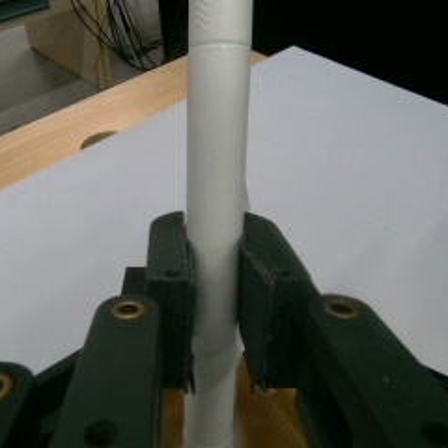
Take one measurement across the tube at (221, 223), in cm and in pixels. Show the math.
Physical span ≈ 1.3 cm
Edge pixels: (186, 223), (242, 224)
Span in the image = √((242 - 186)² + (224 - 223)²) = 56 px
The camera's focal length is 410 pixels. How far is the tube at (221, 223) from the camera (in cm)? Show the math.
Distance = focal length × physical span / span in the image = 410 × 1.3 / 56 = 9.5 cm
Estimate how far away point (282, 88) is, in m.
0.397
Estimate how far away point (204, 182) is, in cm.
8.8
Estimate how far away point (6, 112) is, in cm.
155.1
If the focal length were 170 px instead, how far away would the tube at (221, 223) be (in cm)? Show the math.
Distance = focal length × physical span / span in the image = 170 × 1.3 / 56 = 3.9 cm
